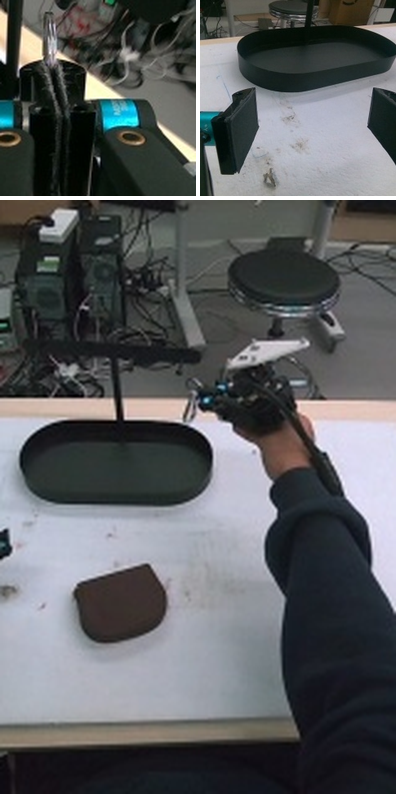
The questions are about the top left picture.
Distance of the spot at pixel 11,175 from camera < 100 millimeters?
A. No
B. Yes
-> B. Yes
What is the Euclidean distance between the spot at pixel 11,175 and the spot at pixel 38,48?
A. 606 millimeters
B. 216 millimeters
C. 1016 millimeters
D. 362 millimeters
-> D. 362 millimeters
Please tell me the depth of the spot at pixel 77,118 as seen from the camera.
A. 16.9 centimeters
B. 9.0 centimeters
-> B. 9.0 centimeters
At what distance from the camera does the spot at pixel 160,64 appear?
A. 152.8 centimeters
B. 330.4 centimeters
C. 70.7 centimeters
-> A. 152.8 centimeters
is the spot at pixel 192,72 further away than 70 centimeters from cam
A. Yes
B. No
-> A. Yes
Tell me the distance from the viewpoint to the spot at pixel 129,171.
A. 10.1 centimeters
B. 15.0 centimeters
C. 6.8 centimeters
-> C. 6.8 centimeters
